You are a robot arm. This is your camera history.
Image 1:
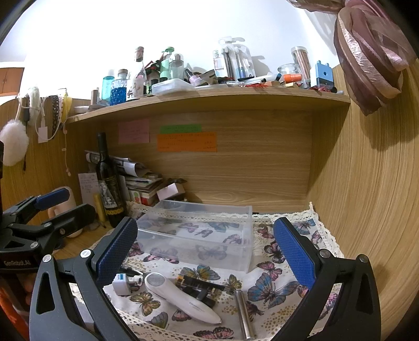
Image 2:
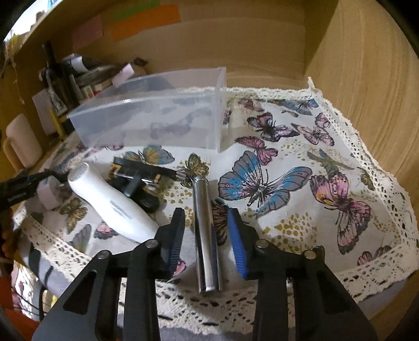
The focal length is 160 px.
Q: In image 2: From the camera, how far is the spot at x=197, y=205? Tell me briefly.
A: Estimated at 13.0 centimeters.
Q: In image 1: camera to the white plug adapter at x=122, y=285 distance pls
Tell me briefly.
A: 20.7 centimeters, roughly.
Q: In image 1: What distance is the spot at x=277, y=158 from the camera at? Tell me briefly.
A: Close to 48.1 centimeters.
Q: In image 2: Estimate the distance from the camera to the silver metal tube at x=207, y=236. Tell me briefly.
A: That's 10.9 centimeters.
